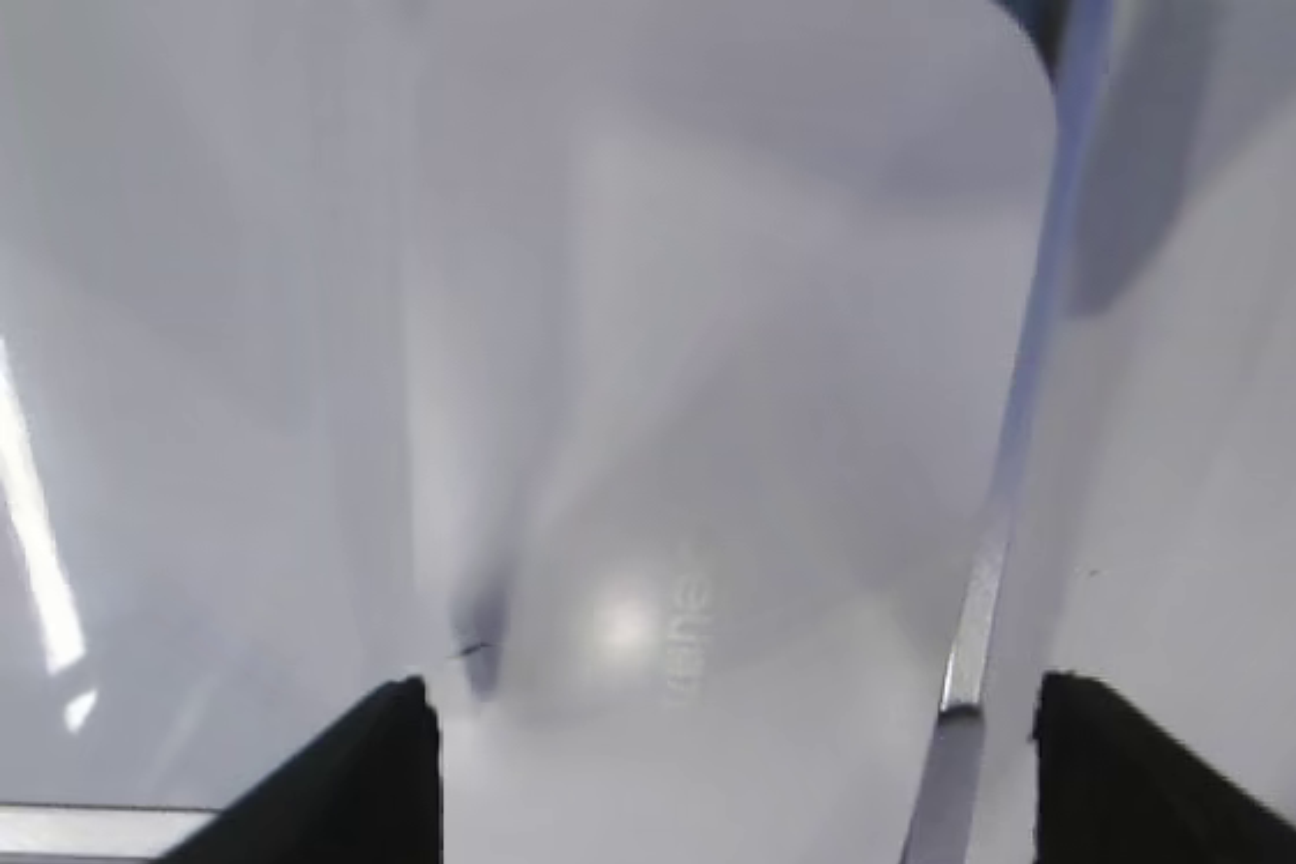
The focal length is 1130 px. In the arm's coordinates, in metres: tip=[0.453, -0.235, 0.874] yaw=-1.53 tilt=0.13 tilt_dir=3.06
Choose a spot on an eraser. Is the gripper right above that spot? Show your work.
Eraser: pixel (740, 463)
Going straight down, the gripper lands at: (733, 662)
Error right in the picture ≈ 0.000 m
Error up in the picture ≈ 0.026 m
Picture right, in the arm's axes = (cos(yaw), sin(yaw)) = (cos(-1.53), sin(-1.53)) = (0.041, -0.999)
Picture up, in the arm's axes = (-sin(yaw), cos(yaw)) = (0.999, 0.041)
Move = error right * picture right + error up * picture up = 0.000 * (0.041, -0.999) + 0.026 * (0.999, 0.041) = (0.026, 0.001) m
New position = tip + move = (0.453, -0.235) + (0.026, 0.001) = (0.479, -0.234) m
Distance to move = sqrt(0.026^2 + 0.001^2) = 0.026 m
Lined up (within 0.02 m)? 0.026 >= 0.02, so no
